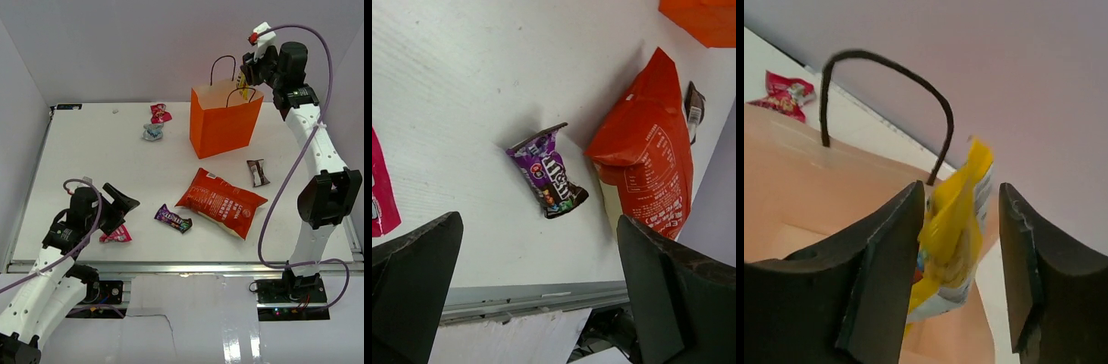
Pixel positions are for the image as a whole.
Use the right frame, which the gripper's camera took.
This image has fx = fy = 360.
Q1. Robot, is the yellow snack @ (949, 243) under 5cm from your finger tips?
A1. yes

